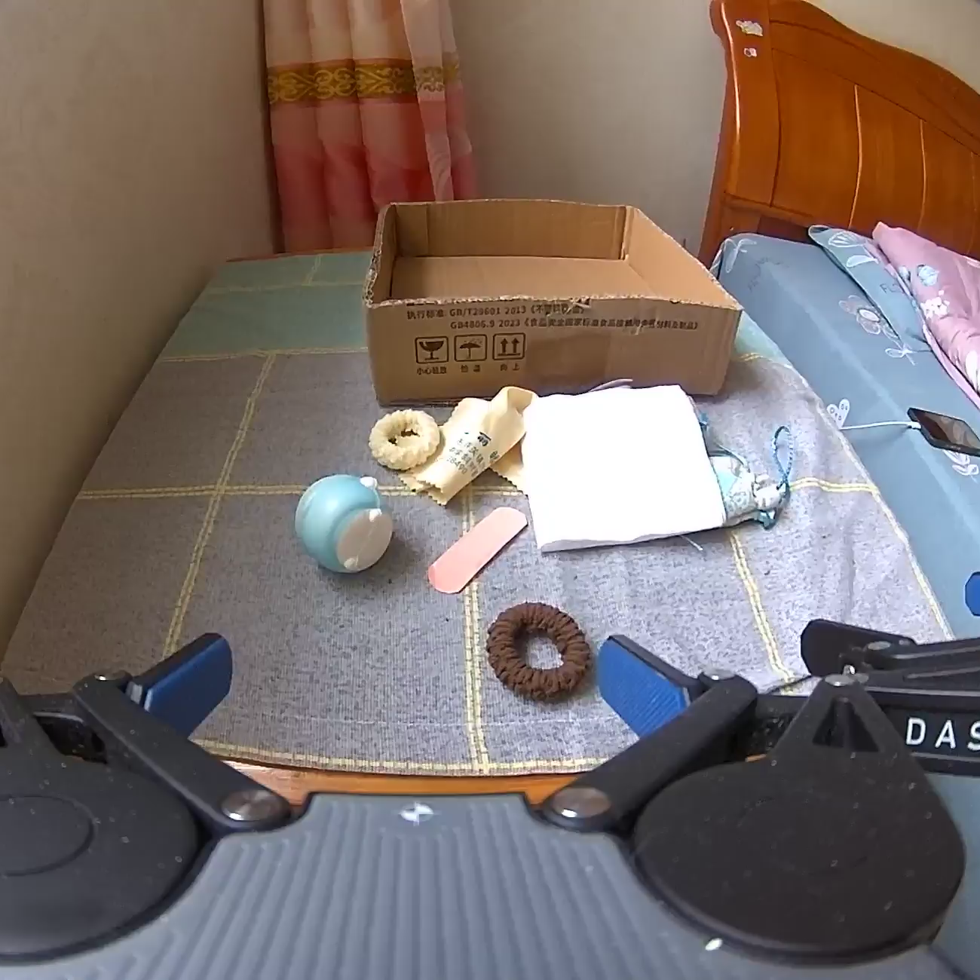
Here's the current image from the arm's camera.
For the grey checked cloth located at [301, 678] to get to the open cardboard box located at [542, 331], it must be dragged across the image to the right.
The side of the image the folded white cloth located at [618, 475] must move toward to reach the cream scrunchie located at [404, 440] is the left.
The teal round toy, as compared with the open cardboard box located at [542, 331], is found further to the left in the image.
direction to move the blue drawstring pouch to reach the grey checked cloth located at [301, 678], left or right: left
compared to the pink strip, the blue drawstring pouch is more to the right in this shot.
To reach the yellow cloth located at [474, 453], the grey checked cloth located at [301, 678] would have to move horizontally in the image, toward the right.
